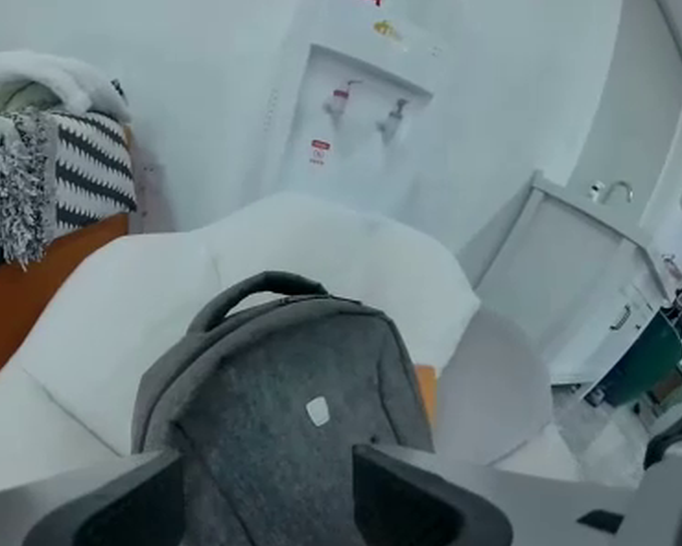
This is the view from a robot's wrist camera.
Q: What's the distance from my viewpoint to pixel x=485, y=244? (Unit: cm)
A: It's 113.7 centimeters away.
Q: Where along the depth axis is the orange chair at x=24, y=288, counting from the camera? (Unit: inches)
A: Depth: 8.2 inches.
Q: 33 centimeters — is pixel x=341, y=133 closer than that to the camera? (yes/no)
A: No
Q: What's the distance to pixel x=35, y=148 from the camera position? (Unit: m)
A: It's 0.209 meters away.
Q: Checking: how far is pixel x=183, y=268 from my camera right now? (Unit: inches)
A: I'd estimate 11.1 inches.
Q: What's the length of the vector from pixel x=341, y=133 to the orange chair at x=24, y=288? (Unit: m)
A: About 0.561 meters, straight-line.
